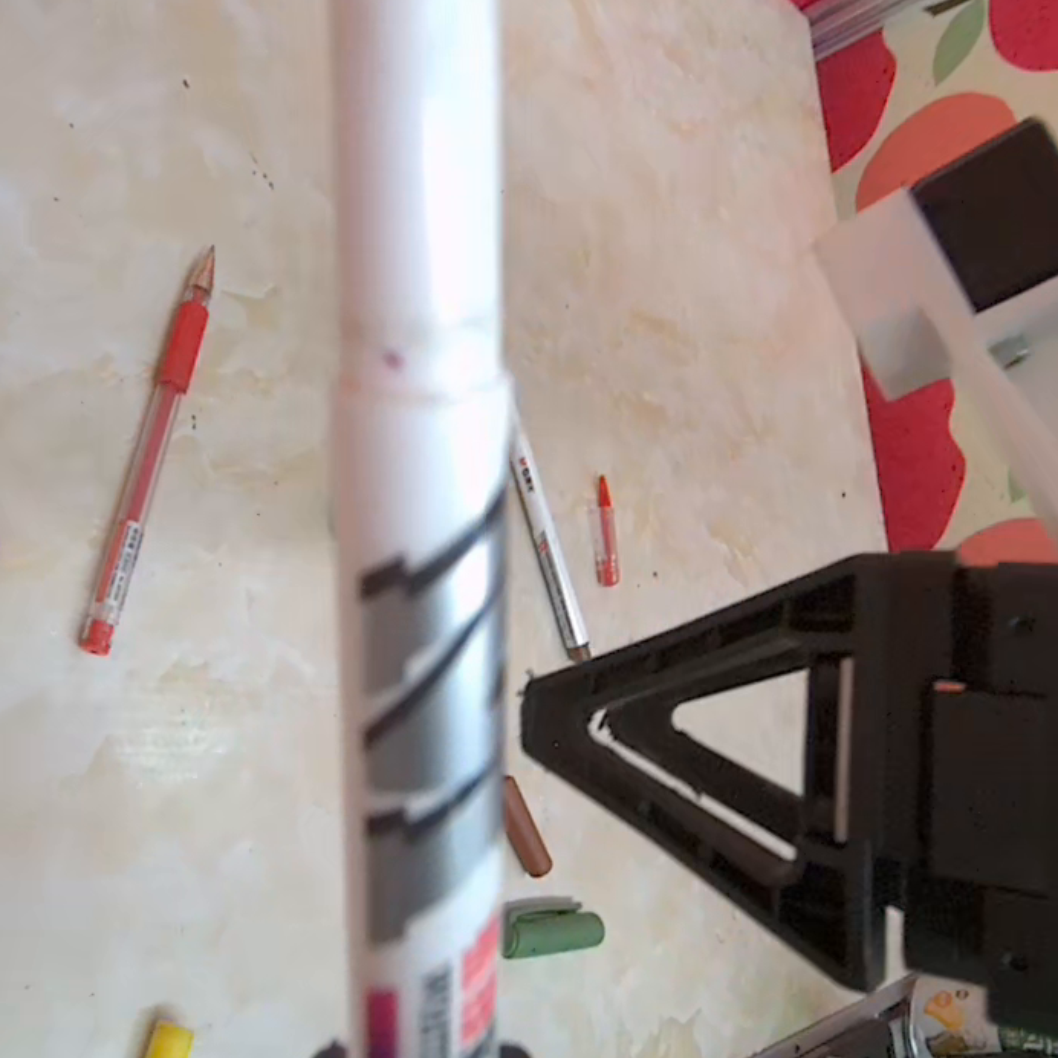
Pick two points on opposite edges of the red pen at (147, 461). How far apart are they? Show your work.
Actual size ≈ 13.6 cm
Endpoints: (92, 651), (210, 250)
Size in the image = √((210 − 92)² + (651 − 250)²) = 418 px
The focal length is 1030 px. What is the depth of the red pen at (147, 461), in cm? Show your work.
Depth = focal length × actual size ÷ size in the image = 1030 × 13.6 ÷ 418 = 33.5 cm
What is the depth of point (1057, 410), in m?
0.195
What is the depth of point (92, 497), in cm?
31.1
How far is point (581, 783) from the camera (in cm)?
20.7
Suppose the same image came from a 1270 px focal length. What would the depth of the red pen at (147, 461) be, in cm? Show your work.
Depth = focal length × actual size ÷ size in the image = 1270 × 13.6 ÷ 418 = 41.3 cm
